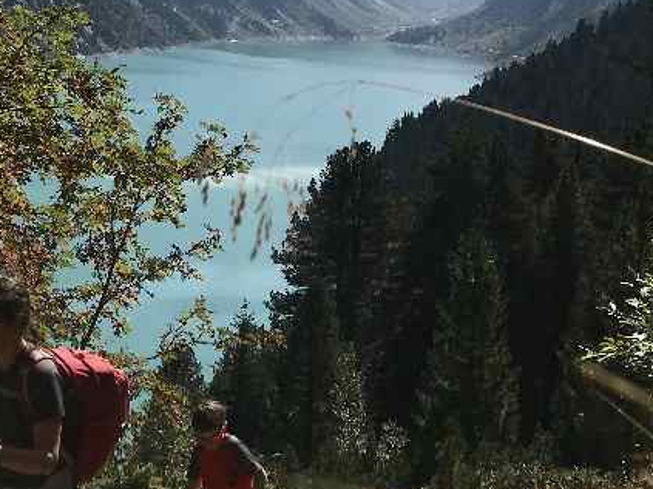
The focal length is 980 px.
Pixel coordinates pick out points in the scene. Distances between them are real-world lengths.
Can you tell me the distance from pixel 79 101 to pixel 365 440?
34176mm

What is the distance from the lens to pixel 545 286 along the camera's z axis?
180ft

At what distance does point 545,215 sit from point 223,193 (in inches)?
747

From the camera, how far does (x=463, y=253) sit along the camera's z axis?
49.6 m

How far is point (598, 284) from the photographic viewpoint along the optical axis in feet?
147

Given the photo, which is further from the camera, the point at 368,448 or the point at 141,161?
the point at 368,448

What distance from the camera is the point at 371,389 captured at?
60706 millimetres

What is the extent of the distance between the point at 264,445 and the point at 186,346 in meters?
42.8

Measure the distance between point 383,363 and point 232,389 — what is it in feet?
33.0

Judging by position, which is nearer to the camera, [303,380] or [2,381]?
[2,381]

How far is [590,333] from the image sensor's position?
146 feet

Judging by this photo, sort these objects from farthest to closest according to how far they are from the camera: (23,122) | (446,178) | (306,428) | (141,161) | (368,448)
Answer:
(446,178)
(306,428)
(368,448)
(141,161)
(23,122)

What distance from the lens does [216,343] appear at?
1420 centimetres

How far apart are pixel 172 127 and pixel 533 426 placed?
42429 mm

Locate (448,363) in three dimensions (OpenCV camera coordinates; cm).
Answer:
(592, 571, 4722)

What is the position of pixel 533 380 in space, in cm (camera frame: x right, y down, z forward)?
(1175, 766, 5526)

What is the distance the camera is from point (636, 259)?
33.5 meters

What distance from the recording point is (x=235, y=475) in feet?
22.4

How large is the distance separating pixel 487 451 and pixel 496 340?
16.7m

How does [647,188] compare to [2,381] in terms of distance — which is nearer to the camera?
[2,381]

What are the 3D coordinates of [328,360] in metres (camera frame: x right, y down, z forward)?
(0.12, 5.84, 49.91)

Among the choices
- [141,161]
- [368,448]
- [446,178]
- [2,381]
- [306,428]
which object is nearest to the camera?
[2,381]

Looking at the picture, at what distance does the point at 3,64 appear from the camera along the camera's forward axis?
30.7 feet
